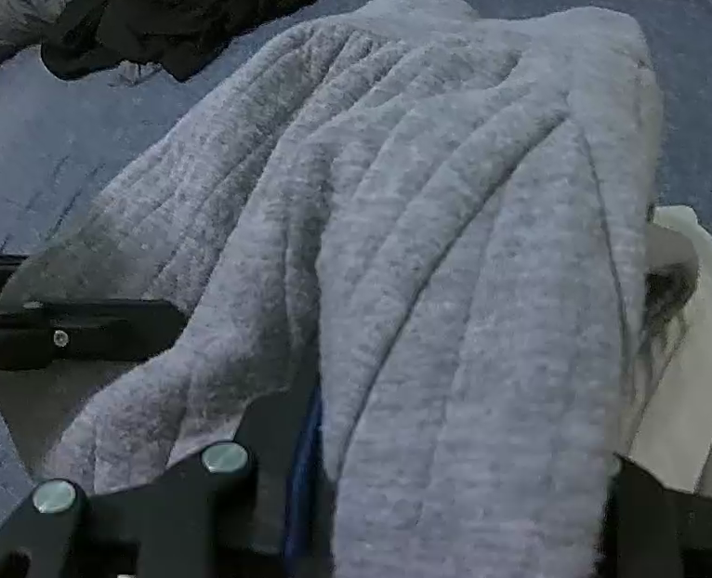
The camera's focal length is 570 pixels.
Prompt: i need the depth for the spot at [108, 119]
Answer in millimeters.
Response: 826 millimeters.

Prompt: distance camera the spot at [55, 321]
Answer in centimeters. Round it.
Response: 16 centimeters.

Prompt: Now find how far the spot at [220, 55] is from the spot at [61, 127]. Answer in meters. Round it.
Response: 0.31 meters.

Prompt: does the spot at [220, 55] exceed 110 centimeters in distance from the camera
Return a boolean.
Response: False

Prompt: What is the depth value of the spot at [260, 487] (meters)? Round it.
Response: 0.08 meters.

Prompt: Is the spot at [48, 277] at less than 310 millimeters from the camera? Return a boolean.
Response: True

